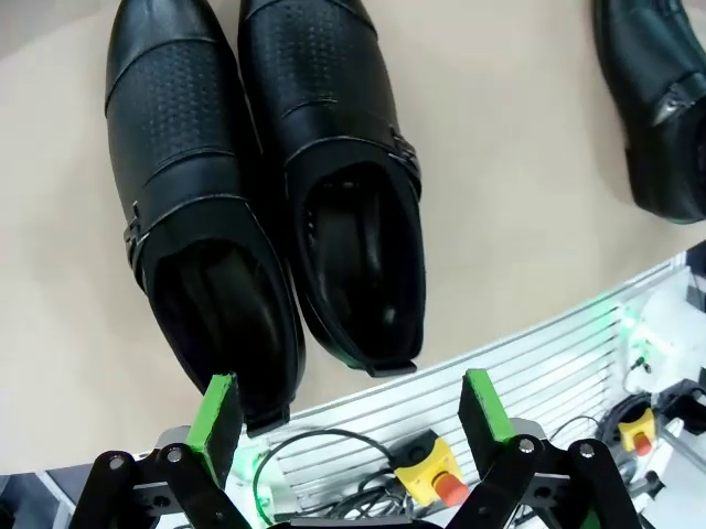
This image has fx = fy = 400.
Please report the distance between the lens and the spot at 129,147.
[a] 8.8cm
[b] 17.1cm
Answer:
b
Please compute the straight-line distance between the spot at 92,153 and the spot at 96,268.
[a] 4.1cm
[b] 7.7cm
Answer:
b
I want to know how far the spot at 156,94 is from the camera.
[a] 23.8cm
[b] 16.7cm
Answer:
b
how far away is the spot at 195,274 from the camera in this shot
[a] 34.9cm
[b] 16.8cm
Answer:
b
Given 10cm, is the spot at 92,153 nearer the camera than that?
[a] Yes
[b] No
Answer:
b
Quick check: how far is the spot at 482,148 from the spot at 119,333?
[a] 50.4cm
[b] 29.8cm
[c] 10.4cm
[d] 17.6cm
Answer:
b
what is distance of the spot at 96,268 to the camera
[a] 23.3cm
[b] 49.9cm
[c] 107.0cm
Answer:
a
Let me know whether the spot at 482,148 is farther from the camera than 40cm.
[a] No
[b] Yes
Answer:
a
